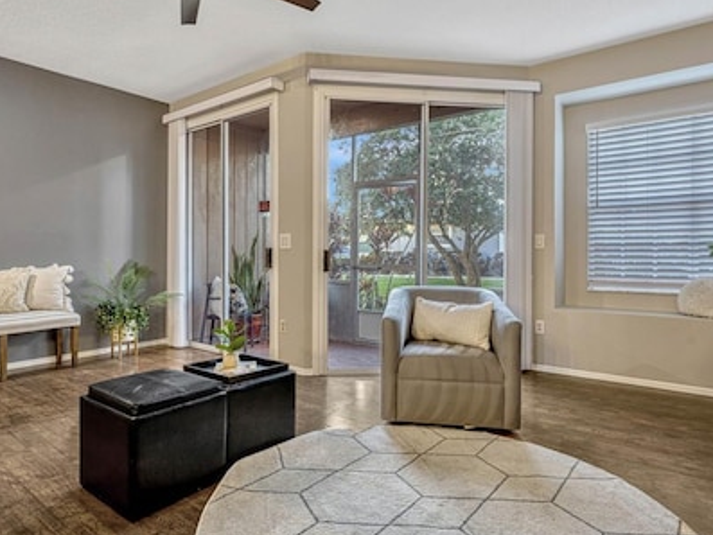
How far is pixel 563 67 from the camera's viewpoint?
4.15 meters

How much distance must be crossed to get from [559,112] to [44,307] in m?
5.01

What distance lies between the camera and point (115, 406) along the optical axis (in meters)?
2.02

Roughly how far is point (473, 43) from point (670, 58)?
150cm

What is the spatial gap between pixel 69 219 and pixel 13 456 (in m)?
2.76

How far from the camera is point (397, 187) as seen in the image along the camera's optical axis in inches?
170

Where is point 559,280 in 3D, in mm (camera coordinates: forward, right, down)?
(4389, 1838, 103)

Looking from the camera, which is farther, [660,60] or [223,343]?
[660,60]

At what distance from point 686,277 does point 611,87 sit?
1.72 meters

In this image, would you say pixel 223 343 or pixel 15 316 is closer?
pixel 223 343

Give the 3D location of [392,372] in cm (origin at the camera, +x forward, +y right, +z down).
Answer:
(290, 21, 62)

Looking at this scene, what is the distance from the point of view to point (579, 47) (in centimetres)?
393

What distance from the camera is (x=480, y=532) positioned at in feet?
6.22

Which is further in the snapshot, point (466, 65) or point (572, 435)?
point (466, 65)

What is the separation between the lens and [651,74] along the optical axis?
3749mm

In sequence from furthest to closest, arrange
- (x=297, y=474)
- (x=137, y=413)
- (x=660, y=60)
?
(x=660, y=60) > (x=297, y=474) > (x=137, y=413)

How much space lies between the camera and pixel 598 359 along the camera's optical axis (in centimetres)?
410

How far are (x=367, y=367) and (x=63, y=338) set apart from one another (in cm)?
291

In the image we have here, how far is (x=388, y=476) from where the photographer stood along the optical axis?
2329 mm

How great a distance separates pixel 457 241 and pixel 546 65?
178cm

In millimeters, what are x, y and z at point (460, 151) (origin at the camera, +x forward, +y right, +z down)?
(4329, 951, -1083)

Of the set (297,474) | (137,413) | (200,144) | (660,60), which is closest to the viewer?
(137,413)

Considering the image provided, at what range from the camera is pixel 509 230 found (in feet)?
14.2
